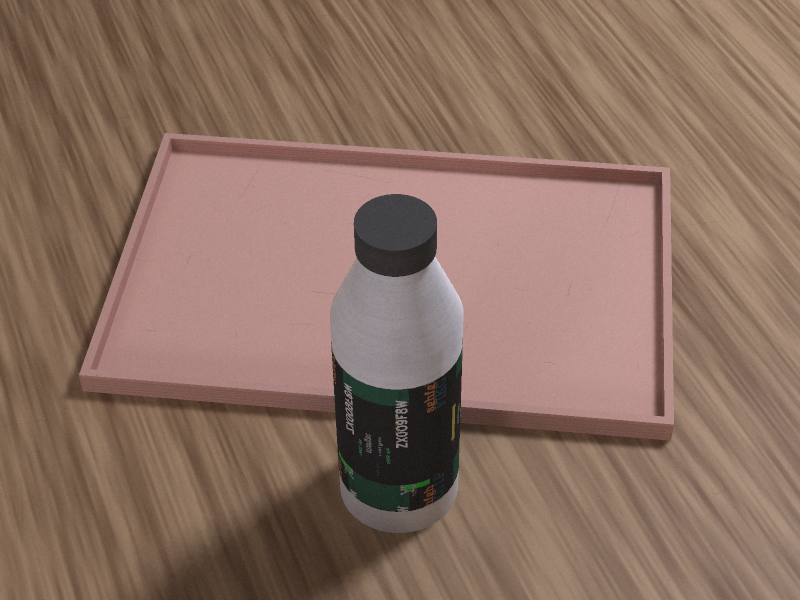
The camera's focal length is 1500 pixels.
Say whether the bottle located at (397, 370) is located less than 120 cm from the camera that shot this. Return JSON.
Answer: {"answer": true}
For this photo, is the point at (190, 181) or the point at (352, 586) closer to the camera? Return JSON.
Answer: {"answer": "point at (352, 586)"}
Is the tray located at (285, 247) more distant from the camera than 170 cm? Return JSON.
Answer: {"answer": false}
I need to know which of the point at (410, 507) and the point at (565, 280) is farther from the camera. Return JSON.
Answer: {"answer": "point at (565, 280)"}
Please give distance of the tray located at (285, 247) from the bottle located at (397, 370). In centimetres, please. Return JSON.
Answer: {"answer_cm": 20.6}
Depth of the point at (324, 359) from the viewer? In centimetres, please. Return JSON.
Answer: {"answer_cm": 69.5}
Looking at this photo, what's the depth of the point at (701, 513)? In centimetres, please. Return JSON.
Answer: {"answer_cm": 63.5}
